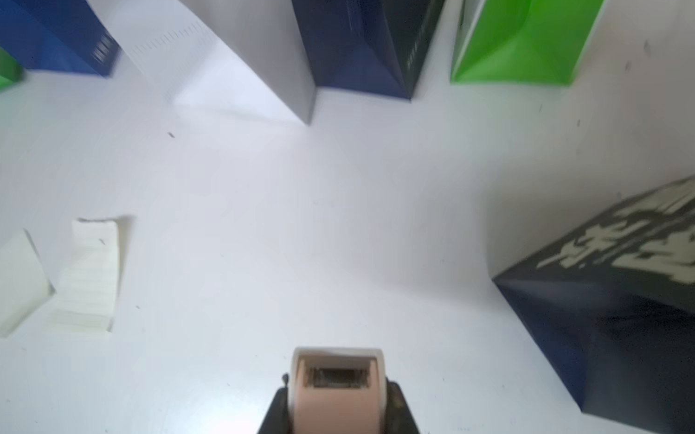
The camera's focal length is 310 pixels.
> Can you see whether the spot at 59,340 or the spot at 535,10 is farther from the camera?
spot at 59,340
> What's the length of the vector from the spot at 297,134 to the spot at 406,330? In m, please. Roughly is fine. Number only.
0.20
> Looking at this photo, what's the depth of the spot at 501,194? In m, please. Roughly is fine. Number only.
0.28
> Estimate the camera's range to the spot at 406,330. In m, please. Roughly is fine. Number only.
0.26
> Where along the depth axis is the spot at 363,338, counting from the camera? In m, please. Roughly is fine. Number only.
0.26
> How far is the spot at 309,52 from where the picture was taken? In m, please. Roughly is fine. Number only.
0.28
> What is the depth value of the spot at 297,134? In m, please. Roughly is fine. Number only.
0.32
